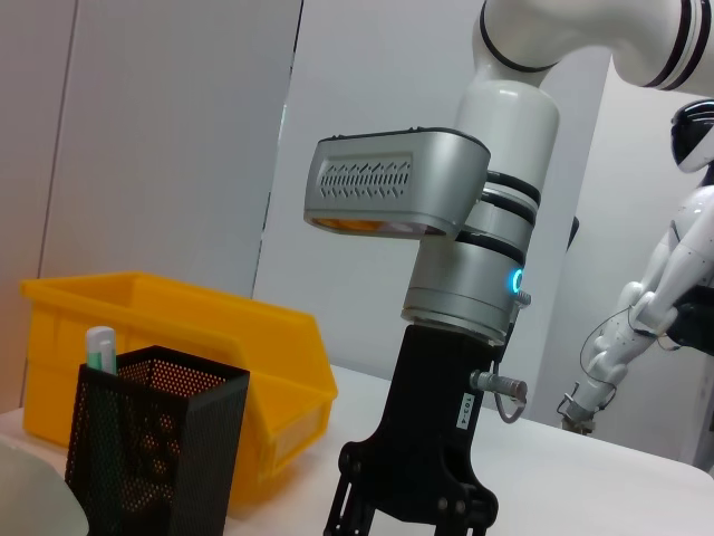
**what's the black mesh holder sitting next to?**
the yellow bin

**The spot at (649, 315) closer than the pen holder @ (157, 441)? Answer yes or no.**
No.

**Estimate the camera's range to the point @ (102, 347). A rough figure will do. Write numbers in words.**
Fifteen inches.

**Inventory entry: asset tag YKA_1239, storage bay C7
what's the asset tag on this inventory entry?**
YKA_1239

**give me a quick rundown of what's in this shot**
A white and silver robot arm with a black gripper reaches down over a white table beside a yellow bin and a black mesh holder, with another white arm in the background.

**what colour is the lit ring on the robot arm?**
The lit ring is blue.

